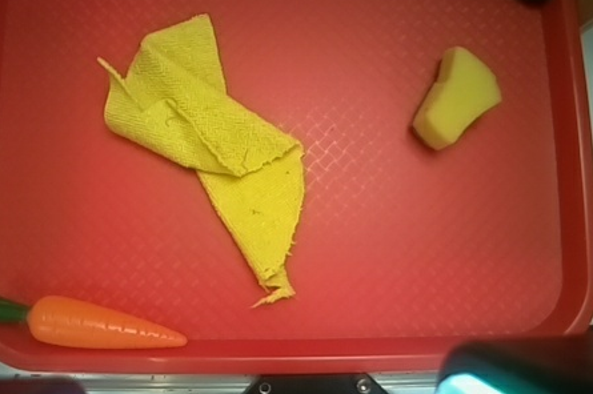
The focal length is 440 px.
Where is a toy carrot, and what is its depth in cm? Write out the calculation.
Location: (89, 322)
Edge pixels: (77, 348), (86, 302)
Apparent size = √((86 - 77)² + (348 - 302)²) = 47 px
Real size ≈ 2.9 cm
Depth = focal length × real size / apparent size = 440 × 2.9 / 47 = 27.1 cm
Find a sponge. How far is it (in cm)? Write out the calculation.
Location: (457, 99)
Edge pixels: (416, 133), (485, 64)
Apparent size = √((485 - 416)² + (133 - 64)²) = 98 px
Real size ≈ 6.6 cm
Depth = focal length × real size / apparent size = 440 × 6.6 / 98 = 29.6 cm
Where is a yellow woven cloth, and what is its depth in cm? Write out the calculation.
Location: (208, 132)
Edge pixels: (140, 47), (289, 251)
Apparent size = √((289 - 140)² + (251 - 47)²) = 253 px
Real size ≈ 16.4 cm
Depth = focal length × real size / apparent size = 440 × 16.4 / 253 = 28.5 cm
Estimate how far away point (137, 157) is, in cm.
29.3
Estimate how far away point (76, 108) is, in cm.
29.5
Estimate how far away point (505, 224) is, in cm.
29.4
